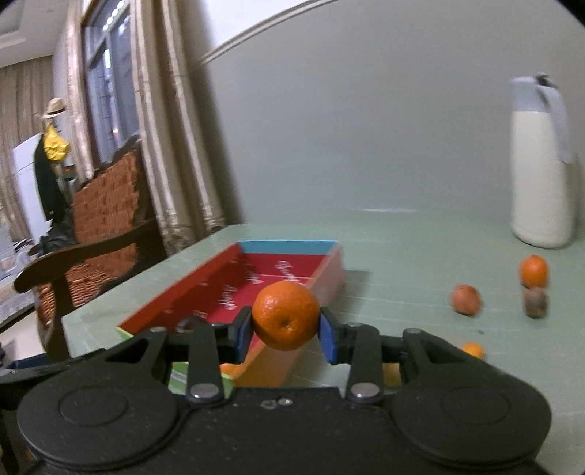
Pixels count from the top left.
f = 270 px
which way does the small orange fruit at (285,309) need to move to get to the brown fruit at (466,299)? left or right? Right
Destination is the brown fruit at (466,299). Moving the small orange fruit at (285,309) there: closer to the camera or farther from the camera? Farther
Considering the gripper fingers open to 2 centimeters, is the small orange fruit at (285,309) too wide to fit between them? Yes
